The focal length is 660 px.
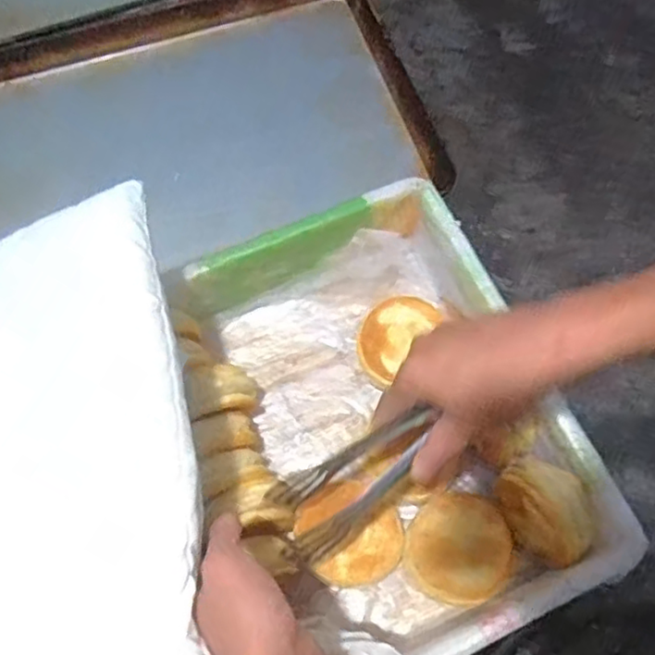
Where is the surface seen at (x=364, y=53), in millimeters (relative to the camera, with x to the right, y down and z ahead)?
(50, -374, 897)

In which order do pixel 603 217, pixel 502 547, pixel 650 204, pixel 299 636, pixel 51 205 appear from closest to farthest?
pixel 299 636 < pixel 502 547 < pixel 51 205 < pixel 603 217 < pixel 650 204

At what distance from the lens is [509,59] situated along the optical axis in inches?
75.80

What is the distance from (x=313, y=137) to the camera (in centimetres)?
89.4

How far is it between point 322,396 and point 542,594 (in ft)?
0.946

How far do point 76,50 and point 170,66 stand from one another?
129mm

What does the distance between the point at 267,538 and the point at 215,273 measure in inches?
10.00

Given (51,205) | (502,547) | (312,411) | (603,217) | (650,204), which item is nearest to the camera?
(502,547)

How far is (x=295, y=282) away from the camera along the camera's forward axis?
729 millimetres

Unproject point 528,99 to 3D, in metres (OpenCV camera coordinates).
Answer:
(0.567, -0.643, 1.854)

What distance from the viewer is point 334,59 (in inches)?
35.37

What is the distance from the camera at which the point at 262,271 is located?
2.211 feet

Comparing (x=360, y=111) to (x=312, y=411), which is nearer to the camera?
(x=312, y=411)

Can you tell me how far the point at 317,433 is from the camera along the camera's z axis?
0.689m

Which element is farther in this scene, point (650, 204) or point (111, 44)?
point (650, 204)

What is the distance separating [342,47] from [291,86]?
0.088 meters

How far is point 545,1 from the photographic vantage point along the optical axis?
2.098 m

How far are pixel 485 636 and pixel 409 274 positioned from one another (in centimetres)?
37.1

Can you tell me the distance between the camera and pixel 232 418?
0.627 metres

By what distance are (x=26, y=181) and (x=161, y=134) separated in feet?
0.614

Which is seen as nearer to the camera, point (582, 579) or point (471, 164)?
point (582, 579)

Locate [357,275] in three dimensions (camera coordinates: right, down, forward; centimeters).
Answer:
(3.3, -5.8, 73.1)

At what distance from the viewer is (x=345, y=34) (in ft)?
2.979
